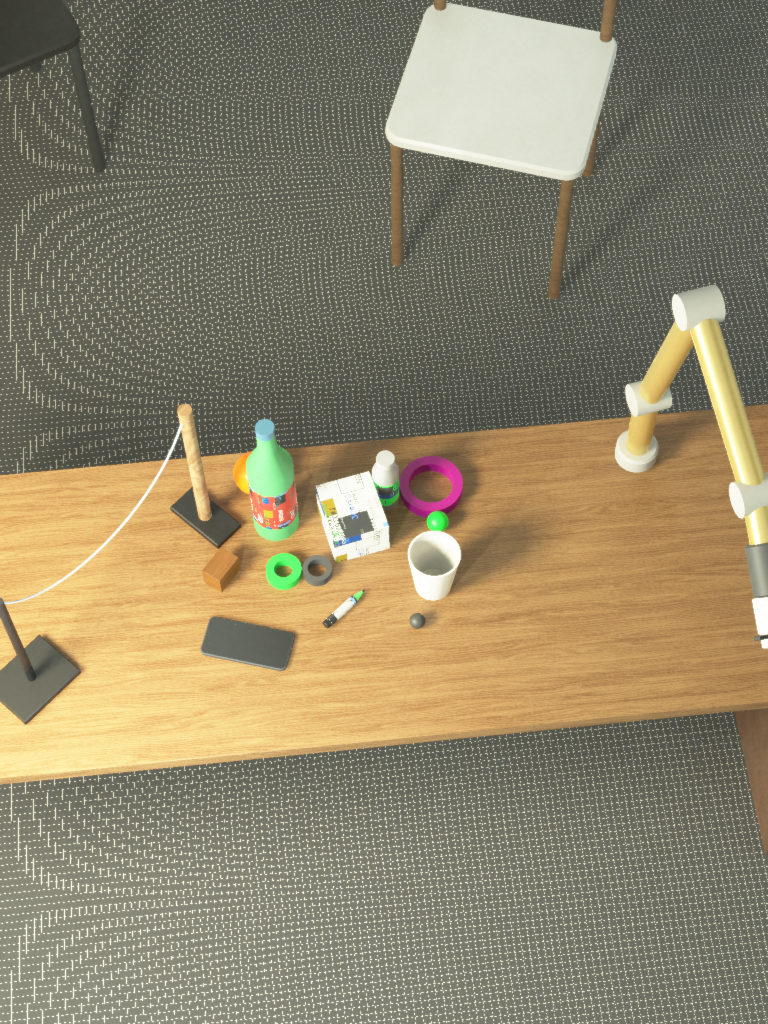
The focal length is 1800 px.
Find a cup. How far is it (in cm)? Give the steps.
Pixel: (434, 563)
Endpoints: (434, 531), (434, 599)
Span in the image = 599 - 531 = 68 px
True span ≈ 11.4 cm
Depth = focal length × true span / span in the image = 1800 × 11.4 / 68 = 301.8 cm
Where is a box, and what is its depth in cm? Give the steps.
Pixel: (352, 517)
Endpoints: (342, 478), (363, 554)
Span in the image = √((363 - 342)² + (554 - 478)²) = 79 px
True span ≈ 13.1 cm
Depth = focal length × true span / span in the image = 1800 × 13.1 / 79 = 298.5 cm
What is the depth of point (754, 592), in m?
2.613
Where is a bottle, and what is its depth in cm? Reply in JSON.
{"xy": [386, 479], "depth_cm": 296.2}
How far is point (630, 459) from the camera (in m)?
3.052
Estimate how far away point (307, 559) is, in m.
2.982
